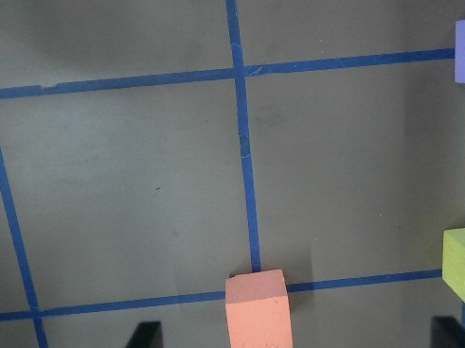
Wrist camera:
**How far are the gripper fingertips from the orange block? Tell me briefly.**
28.3 cm, roughly.

